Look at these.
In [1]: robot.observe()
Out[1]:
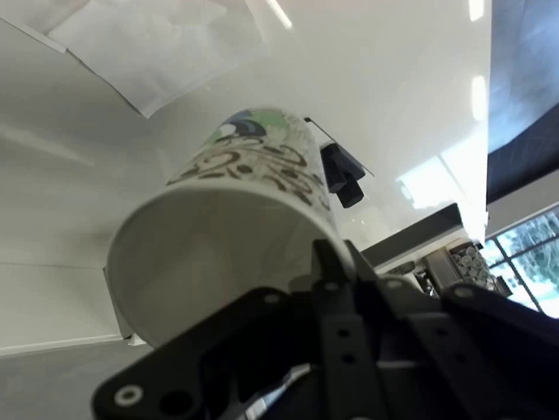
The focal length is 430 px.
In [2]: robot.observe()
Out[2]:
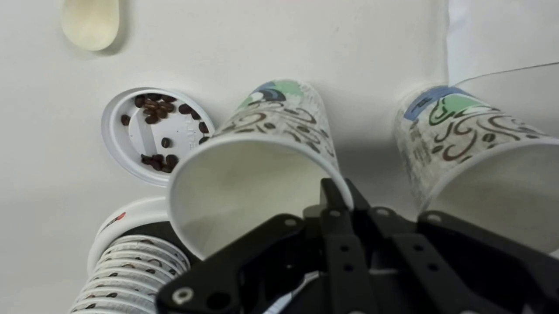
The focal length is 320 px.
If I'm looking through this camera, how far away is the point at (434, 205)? It's roughly 16.3 cm from the lens.
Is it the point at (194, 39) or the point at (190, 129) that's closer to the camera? Going with the point at (194, 39).
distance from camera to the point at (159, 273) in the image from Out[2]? Close to 28.2 cm.
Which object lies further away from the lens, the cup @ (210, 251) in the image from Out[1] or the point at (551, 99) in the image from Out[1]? The point at (551, 99) in the image from Out[1] is further away.
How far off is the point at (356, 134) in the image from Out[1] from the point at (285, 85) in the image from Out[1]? Roughly 17.6 cm.
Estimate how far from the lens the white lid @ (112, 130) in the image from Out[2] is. It's 26.2 cm away.
